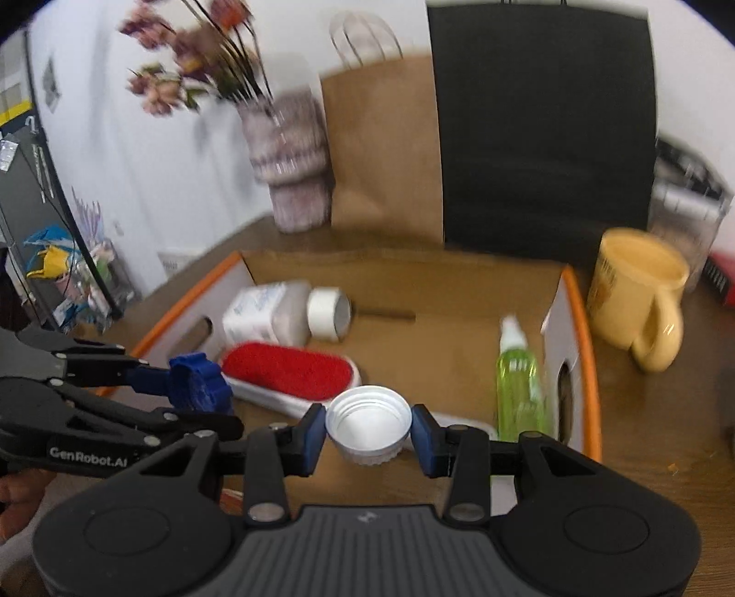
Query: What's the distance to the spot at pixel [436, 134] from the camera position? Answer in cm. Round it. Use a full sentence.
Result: Seen from the camera, the spot at pixel [436, 134] lies at a depth of 38 cm.
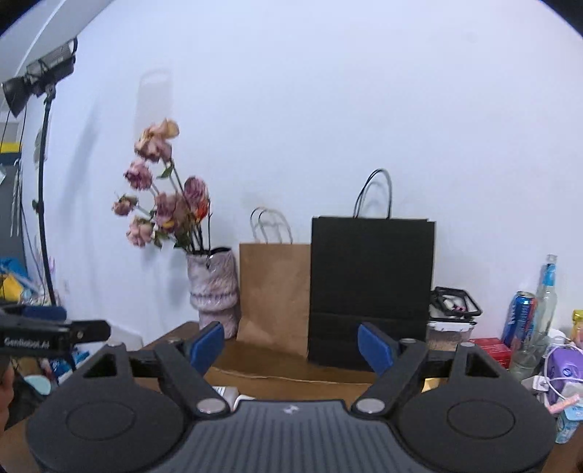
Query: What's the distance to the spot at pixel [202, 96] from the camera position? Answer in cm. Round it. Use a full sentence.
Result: Seen from the camera, the spot at pixel [202, 96] lies at a depth of 68 cm.
